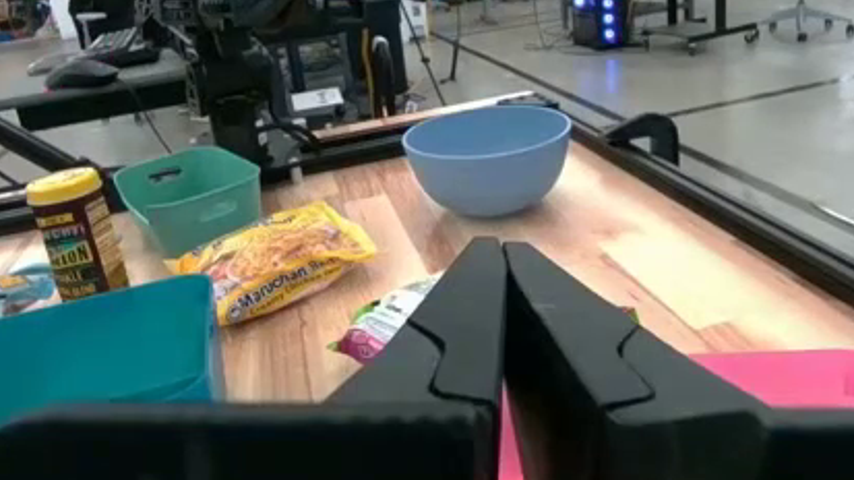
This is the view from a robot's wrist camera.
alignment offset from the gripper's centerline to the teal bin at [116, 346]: 20.4 centimetres to the left, 19.3 centimetres down
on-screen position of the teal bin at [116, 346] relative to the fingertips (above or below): below
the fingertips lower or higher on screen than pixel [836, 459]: higher
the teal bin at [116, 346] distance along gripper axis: 23.8 centimetres
